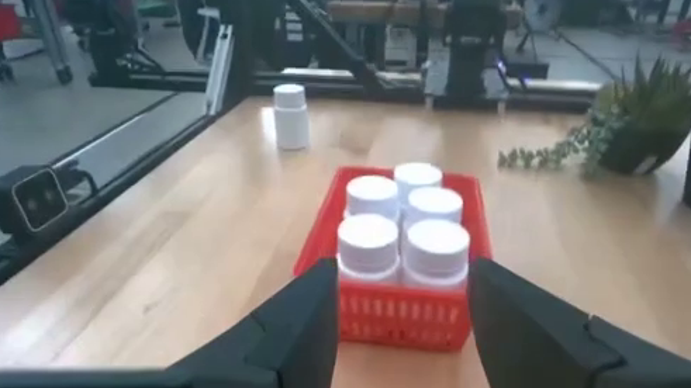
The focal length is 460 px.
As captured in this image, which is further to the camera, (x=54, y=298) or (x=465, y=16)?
(x=465, y=16)

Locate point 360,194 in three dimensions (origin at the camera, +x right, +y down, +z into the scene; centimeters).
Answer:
(1.0, 0.1, 30.1)

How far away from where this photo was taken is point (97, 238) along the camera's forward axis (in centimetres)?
38.7

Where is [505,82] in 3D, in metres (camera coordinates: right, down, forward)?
(0.250, -0.174, 0.706)

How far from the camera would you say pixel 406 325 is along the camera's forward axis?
264mm

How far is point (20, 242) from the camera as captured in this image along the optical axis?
0.372 metres

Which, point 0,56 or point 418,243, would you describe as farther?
point 0,56

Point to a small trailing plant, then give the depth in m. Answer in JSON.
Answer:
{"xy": [590, 144], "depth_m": 0.496}

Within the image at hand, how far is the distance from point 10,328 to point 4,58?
4.553 meters

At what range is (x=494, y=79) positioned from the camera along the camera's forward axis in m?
0.698

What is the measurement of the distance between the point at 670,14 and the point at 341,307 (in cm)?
456.9

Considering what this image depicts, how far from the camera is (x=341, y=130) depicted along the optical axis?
2.004ft

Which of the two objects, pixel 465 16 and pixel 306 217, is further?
pixel 465 16

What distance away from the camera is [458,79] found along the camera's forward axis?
0.690 metres

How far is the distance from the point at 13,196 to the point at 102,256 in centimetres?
8.6

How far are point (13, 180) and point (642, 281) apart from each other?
502 millimetres

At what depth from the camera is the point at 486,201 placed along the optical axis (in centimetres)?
44.1

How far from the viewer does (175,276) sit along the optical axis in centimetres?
34.2
